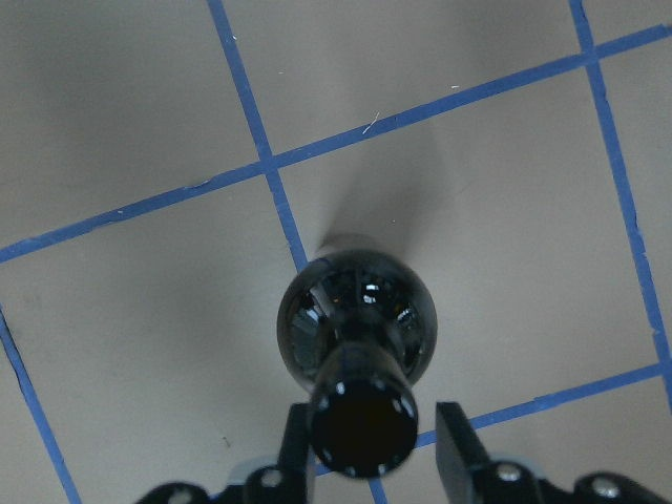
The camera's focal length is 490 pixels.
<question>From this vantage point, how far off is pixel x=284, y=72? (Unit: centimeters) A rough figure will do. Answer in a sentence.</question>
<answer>By my estimate, pixel x=284, y=72 is 35 centimeters from the camera.</answer>
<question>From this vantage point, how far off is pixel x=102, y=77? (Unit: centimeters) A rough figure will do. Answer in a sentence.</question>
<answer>By my estimate, pixel x=102, y=77 is 35 centimeters from the camera.</answer>
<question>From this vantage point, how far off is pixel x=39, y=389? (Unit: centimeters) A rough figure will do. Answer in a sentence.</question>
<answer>By my estimate, pixel x=39, y=389 is 38 centimeters from the camera.</answer>
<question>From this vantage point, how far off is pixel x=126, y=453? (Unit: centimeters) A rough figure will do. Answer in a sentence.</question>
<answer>By my estimate, pixel x=126, y=453 is 39 centimeters from the camera.</answer>
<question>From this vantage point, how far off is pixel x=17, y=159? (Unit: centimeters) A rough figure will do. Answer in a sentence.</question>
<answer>By my estimate, pixel x=17, y=159 is 36 centimeters from the camera.</answer>
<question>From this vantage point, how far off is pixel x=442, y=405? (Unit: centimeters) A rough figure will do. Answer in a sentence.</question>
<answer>By my estimate, pixel x=442, y=405 is 15 centimeters from the camera.</answer>
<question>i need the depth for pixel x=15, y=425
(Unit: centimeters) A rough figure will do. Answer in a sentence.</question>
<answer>From where the picture was taken, pixel x=15, y=425 is about 39 centimeters away.</answer>
